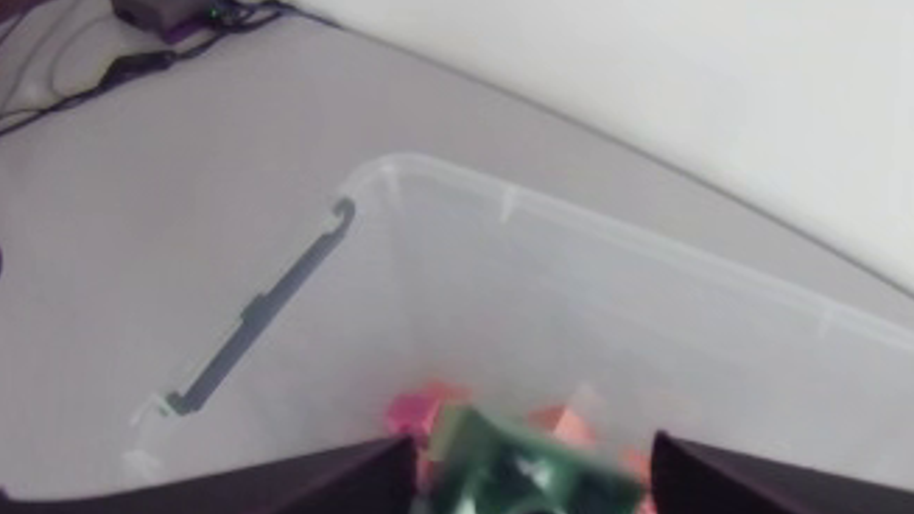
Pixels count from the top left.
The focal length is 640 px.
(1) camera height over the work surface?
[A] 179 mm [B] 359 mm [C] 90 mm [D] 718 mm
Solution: [B]
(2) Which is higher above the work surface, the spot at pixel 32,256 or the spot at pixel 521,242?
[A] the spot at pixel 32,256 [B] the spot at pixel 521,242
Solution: [B]
